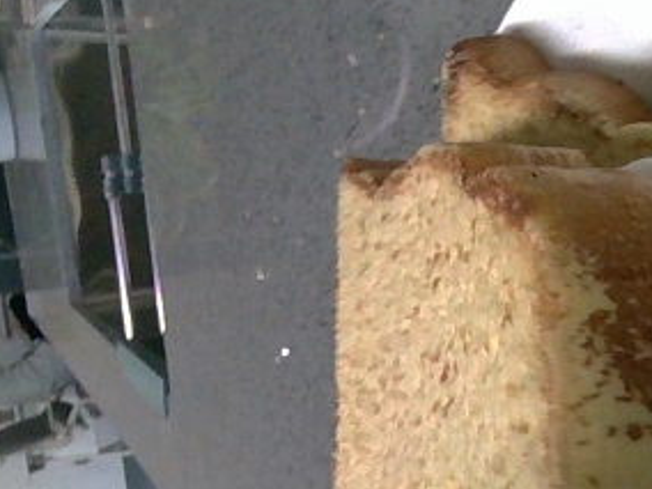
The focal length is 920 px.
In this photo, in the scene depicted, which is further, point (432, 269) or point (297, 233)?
point (297, 233)

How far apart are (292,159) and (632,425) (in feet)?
1.16

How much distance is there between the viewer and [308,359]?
1.431 ft

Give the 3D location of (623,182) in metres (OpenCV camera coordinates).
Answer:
(0.033, -0.007, 0.100)

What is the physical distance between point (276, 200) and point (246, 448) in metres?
0.17

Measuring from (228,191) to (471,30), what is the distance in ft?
0.91

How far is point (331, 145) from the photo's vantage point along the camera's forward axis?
38.2 cm

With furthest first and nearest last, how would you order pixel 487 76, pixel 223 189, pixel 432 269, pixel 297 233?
pixel 223 189
pixel 297 233
pixel 487 76
pixel 432 269

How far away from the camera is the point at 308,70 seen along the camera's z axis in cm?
39.8

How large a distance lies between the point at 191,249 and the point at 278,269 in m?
0.18

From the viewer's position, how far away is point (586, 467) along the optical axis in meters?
0.08

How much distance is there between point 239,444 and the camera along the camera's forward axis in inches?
22.12

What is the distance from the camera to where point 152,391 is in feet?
2.57

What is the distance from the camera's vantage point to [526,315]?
89mm

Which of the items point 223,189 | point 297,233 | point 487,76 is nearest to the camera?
point 487,76

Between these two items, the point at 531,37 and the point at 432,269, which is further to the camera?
the point at 531,37

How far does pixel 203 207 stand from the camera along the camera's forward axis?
0.59 metres

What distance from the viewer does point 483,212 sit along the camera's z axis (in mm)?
104

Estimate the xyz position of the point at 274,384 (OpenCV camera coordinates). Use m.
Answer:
(-0.027, 0.074, 0.488)

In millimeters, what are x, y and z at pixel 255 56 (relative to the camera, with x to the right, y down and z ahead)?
(-31, -88, 461)

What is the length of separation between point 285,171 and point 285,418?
0.13m

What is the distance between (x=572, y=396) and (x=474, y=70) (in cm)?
12.8
